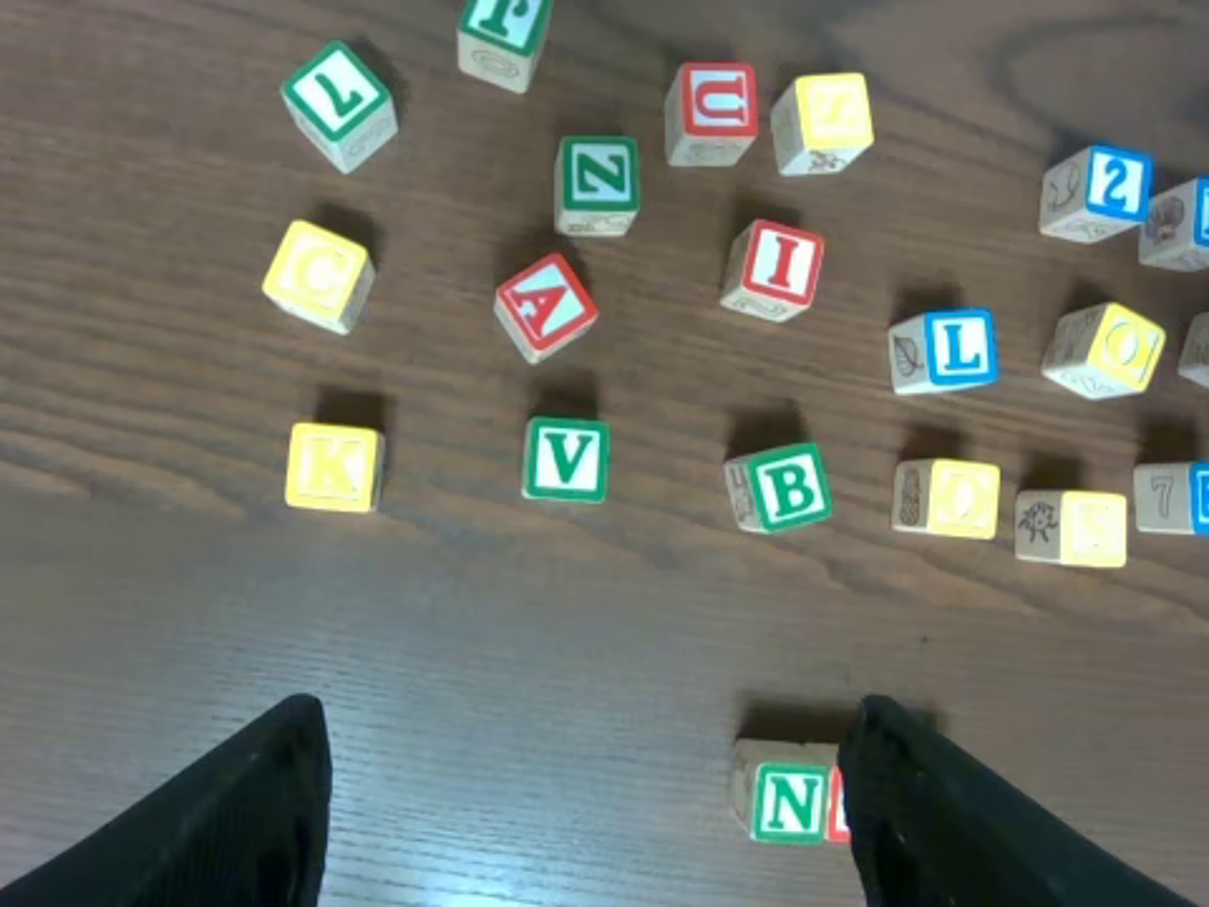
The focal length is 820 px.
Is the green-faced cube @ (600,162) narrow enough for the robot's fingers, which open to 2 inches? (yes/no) Yes
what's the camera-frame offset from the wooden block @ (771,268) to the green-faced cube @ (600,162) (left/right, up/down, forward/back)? Left: 2.7 inches, up: 1.5 inches, back: 0.3 inches
